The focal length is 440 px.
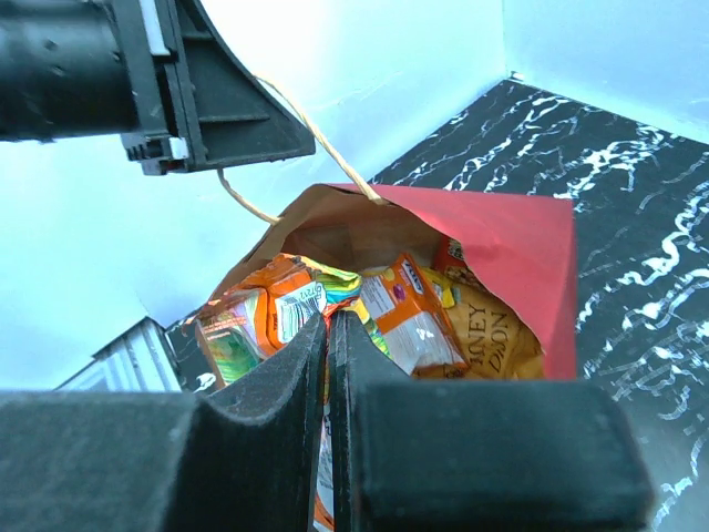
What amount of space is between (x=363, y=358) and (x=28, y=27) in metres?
0.184

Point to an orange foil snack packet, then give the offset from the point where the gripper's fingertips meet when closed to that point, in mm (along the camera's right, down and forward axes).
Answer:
(270, 315), offset (-23, 0, 14)

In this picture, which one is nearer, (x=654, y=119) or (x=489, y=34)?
(x=654, y=119)

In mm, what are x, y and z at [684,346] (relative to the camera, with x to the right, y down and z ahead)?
(317, 73, 415)

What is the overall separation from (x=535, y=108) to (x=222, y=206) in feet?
1.668

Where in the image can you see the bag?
(510,237)

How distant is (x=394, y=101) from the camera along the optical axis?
67.9cm

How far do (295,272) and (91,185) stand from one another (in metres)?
0.464

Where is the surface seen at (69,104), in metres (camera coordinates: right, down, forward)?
(-0.119, -0.069, 0.180)

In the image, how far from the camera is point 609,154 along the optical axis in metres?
0.584

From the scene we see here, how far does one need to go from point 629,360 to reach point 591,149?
31.9cm

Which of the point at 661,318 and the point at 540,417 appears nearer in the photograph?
the point at 540,417

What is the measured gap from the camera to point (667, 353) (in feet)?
1.364

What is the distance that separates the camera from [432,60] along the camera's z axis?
2.218 ft

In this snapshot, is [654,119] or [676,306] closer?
[676,306]

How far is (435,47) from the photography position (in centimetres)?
66.6

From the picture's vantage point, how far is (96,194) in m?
0.516

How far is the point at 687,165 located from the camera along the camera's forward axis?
538 millimetres

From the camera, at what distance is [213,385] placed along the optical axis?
55.2 centimetres
